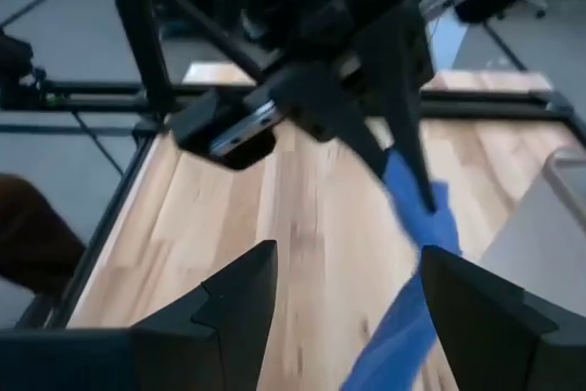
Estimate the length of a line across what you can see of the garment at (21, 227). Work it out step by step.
Physical size ≈ 19.4 cm
Endpoints: (6, 278), (34, 188)
Size in the image = sqrt((34 - 6)^2 + (278 - 188)^2) = 94 px
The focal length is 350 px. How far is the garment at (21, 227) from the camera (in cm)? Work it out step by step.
Depth = focal length * physical size / size in the image = 350 * 19.4 / 94 = 72.2 cm
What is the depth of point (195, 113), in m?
0.18
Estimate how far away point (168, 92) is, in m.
0.59
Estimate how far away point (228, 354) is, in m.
0.06
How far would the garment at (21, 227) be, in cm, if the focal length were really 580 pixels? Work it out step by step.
Depth = focal length * physical size / size in the image = 580 * 19.4 / 94 = 119.7 cm
